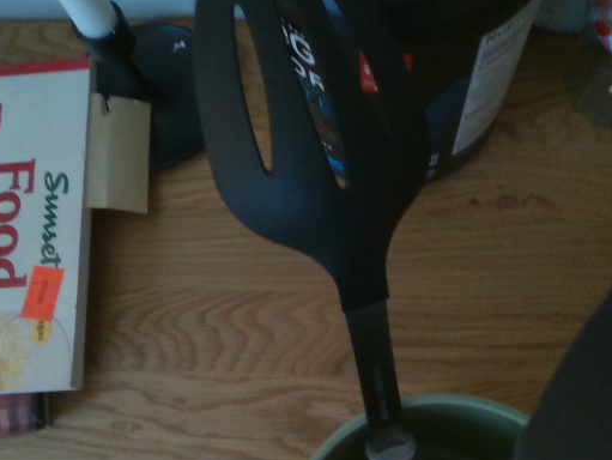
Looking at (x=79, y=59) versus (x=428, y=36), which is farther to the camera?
(x=79, y=59)

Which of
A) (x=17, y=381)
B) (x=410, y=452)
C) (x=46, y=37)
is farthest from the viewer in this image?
(x=46, y=37)

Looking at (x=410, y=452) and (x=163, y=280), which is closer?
(x=410, y=452)

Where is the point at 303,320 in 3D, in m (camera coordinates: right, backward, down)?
(-0.001, -0.411, 0.051)

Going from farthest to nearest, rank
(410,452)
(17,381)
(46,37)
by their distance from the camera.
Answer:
(46,37) → (17,381) → (410,452)

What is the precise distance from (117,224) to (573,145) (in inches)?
10.72

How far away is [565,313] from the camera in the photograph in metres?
0.402

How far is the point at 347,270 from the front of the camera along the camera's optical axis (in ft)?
0.668

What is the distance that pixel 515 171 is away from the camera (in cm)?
42.4

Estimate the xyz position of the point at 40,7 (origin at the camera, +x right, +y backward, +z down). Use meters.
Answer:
(-0.173, -0.476, -0.145)

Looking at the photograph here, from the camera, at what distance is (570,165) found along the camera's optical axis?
1.386 feet

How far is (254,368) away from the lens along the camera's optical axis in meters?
0.405

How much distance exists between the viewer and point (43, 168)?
409 millimetres

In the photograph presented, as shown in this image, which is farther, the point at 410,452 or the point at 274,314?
the point at 274,314

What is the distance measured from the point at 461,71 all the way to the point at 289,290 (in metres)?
0.171

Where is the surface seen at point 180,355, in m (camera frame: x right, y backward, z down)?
(-0.071, -0.411, 0.071)

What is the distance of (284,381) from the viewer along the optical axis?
402 millimetres

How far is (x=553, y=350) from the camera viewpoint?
0.397m

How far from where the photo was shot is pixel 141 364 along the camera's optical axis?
411 mm

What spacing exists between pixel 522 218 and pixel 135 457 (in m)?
0.254

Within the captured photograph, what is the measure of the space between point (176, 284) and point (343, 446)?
18.1 centimetres

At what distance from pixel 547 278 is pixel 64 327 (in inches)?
10.42

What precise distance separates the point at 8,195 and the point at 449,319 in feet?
0.836
